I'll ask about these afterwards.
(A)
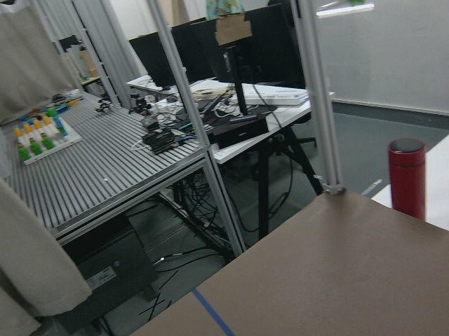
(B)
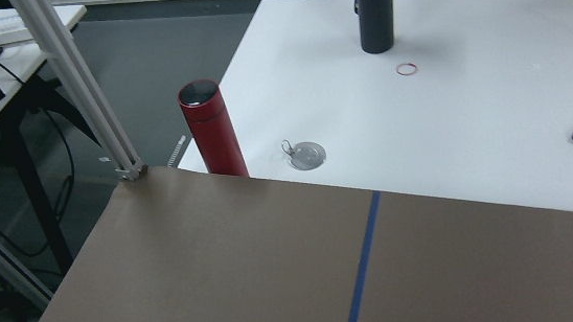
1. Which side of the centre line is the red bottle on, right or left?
left
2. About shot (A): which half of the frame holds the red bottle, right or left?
right
